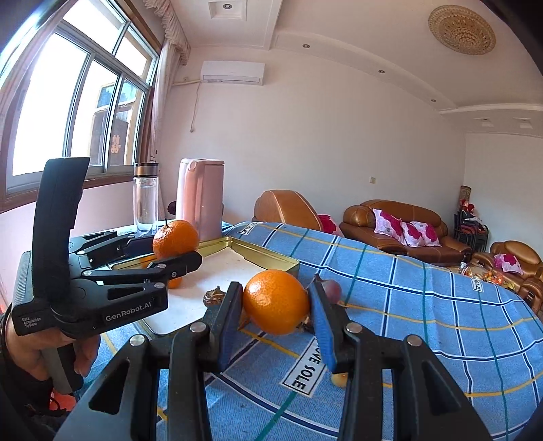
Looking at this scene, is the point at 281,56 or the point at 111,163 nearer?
the point at 111,163

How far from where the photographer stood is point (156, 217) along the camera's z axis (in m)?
0.447

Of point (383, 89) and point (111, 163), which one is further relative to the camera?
point (383, 89)

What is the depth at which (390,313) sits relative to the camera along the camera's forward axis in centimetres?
30.5

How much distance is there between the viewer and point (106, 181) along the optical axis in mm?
1225

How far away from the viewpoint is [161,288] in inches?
4.61

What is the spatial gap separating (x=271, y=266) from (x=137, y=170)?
37.3 cm

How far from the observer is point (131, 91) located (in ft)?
4.850

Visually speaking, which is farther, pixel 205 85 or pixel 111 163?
pixel 205 85

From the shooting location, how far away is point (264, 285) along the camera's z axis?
109 mm

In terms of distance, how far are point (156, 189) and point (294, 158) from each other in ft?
7.607

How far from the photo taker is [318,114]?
2.388 m

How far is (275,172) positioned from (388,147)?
178.0 cm

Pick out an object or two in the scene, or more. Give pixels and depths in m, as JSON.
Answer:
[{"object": "tray", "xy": [271, 254], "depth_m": 0.421}]

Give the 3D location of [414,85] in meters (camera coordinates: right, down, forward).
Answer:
(2.222, -2.338, 2.074)

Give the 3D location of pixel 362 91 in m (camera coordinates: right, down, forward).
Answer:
(1.294, -2.082, 2.329)

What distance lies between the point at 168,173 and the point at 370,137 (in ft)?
9.249

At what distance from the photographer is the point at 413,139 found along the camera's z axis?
8.532 ft
